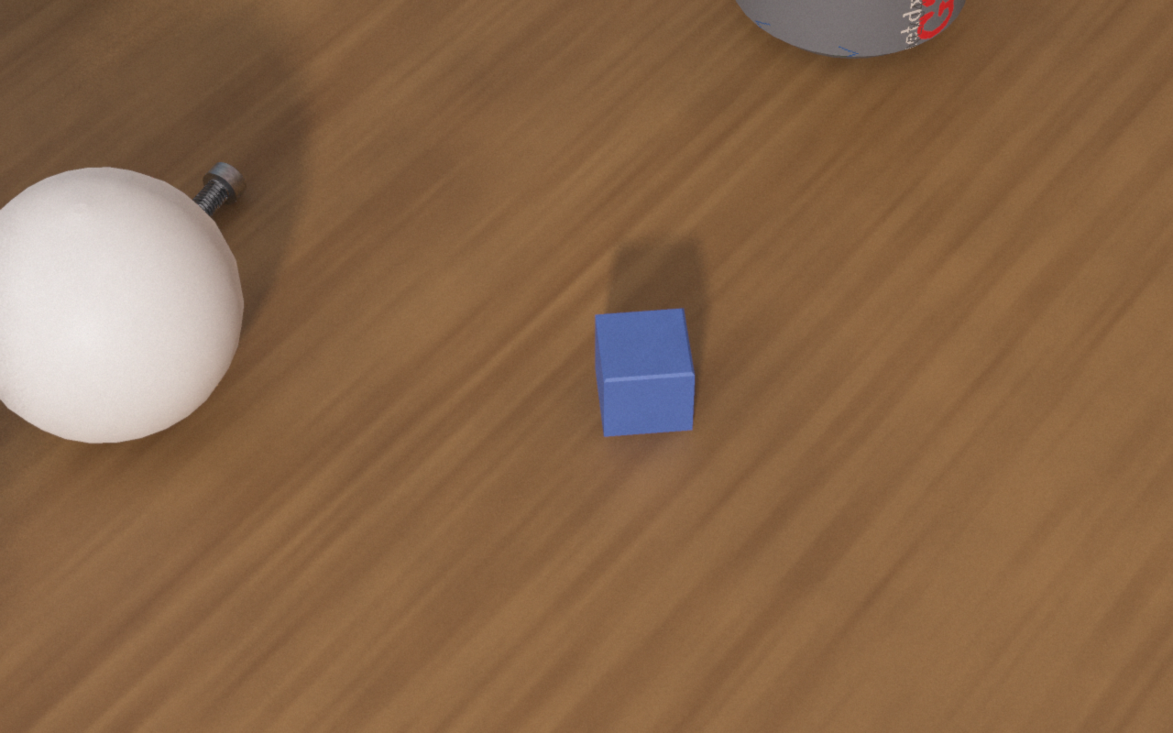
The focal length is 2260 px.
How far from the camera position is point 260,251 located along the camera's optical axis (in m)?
0.52

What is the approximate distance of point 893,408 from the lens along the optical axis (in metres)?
0.48

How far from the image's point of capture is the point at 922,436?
47.9 cm

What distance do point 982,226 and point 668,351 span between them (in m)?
0.09

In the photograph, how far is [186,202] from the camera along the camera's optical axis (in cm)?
45.9

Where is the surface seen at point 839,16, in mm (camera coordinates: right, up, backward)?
(60, 84, -539)

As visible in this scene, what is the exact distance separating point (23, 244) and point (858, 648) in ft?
0.60

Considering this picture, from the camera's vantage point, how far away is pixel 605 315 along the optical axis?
476 mm

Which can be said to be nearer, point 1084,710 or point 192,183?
point 1084,710

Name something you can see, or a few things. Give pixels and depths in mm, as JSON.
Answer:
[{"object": "ball", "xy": [113, 305], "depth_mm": 439}]

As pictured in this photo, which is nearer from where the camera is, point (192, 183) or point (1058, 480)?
point (1058, 480)

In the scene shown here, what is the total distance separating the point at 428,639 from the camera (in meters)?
0.45

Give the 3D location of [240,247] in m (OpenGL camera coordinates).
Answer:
(-0.079, 0.027, -0.516)

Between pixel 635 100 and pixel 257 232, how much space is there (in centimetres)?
9.8

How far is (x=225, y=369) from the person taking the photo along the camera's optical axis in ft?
1.53

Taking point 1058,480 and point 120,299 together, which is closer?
point 120,299

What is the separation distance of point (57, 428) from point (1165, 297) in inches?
9.55

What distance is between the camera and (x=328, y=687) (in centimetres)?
43.9
